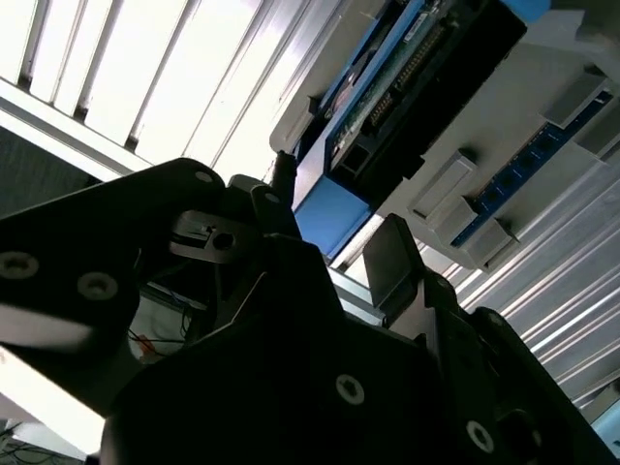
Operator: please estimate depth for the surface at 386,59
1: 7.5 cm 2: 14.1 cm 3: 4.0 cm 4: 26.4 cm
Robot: 2
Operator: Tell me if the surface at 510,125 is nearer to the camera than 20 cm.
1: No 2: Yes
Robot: 1
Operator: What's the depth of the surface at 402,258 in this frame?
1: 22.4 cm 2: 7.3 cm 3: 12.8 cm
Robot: 3
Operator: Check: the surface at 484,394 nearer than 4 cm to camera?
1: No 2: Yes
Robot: 1
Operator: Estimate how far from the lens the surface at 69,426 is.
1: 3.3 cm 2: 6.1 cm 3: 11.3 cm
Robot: 2
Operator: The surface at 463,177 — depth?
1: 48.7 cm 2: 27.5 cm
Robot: 2
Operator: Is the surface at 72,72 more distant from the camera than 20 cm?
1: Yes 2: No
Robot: 1
